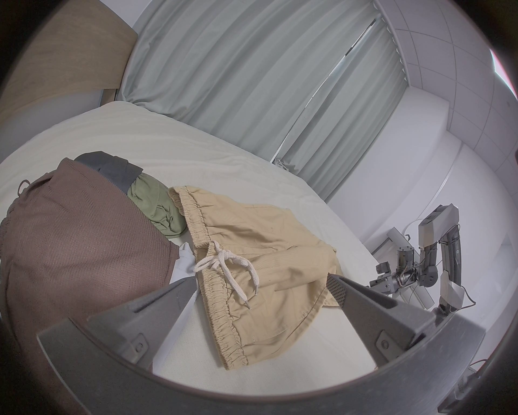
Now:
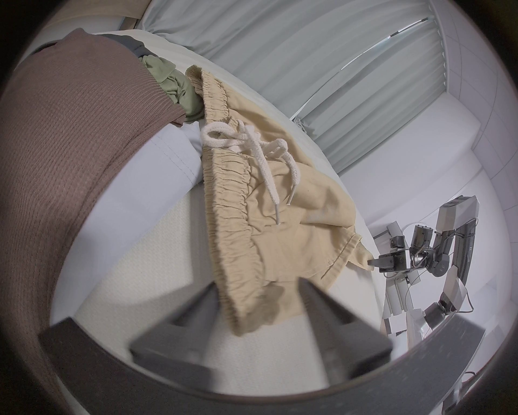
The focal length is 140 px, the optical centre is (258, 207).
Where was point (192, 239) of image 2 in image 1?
[202, 328]
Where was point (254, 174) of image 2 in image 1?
[229, 287]
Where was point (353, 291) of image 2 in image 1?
[337, 327]
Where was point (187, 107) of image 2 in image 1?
[177, 229]
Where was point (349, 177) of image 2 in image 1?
[338, 199]
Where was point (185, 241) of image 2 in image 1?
[199, 330]
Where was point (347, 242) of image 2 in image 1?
[320, 294]
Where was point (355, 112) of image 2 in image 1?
[329, 139]
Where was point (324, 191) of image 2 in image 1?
[286, 270]
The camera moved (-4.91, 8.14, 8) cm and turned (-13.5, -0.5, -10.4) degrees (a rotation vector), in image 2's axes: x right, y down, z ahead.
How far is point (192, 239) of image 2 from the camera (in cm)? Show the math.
In image 1: (202, 328)
Lens distortion: too large to triangulate
Depth by eye ~ 8.8 cm
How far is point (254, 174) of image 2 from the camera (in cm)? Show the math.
In image 1: (229, 287)
Lens distortion: too large to triangulate
Depth by eye ~ 10.9 cm
